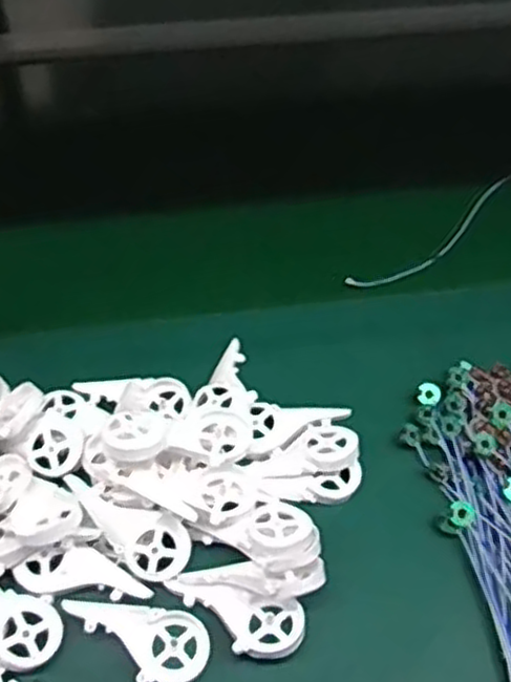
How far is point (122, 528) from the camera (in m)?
0.50
